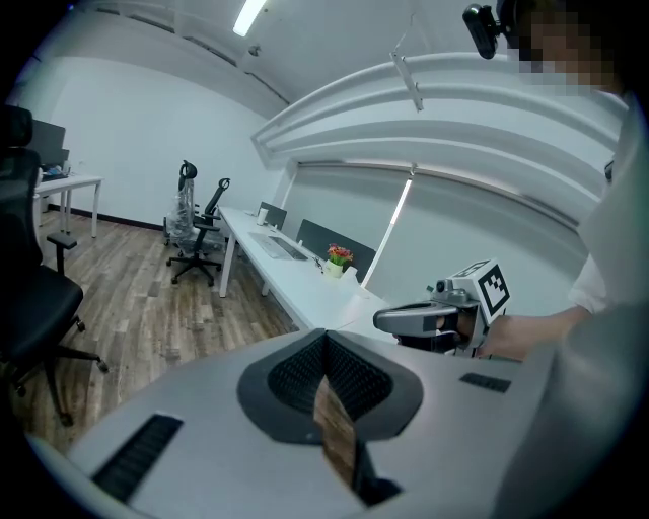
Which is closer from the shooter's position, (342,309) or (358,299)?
(342,309)

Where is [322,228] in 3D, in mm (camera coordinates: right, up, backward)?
(-12, 229, -1244)

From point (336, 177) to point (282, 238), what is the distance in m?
0.959

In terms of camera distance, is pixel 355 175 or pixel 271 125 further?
pixel 271 125

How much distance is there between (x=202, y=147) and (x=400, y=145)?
9.216 feet

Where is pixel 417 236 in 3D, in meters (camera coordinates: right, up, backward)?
(0.692, 0.147, -1.039)

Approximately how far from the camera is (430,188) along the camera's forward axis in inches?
39.02

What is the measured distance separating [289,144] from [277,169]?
46.2 cm

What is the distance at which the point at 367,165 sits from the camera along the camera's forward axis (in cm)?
138.0

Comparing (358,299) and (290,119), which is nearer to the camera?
(358,299)

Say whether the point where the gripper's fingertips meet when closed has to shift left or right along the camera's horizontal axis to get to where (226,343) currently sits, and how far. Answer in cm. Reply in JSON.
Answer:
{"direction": "left", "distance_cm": 72.9}

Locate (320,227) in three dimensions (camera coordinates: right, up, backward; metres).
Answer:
(-0.029, 0.240, -1.260)

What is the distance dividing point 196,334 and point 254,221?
1321 millimetres

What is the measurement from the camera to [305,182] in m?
2.068

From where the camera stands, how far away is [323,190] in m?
1.786

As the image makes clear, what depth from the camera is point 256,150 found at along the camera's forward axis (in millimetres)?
2369

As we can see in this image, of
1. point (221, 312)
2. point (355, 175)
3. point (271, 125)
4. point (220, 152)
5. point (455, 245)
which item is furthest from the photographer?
point (220, 152)

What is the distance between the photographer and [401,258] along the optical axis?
3.627ft

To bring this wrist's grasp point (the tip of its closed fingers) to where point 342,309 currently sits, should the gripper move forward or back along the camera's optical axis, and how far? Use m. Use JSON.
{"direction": "forward", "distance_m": 0.490}

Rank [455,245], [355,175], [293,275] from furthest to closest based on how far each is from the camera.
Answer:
[355,175]
[455,245]
[293,275]

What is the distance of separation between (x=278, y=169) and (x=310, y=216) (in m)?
1.190

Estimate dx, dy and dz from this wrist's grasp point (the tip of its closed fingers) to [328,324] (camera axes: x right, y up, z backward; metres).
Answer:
(0.004, -0.167, -0.358)

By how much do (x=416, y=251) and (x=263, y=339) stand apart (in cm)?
138.8

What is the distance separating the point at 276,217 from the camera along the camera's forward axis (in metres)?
1.743

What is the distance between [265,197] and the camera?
8.002 feet

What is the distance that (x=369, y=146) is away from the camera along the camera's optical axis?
121.0 cm

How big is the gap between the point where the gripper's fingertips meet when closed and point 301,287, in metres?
0.556
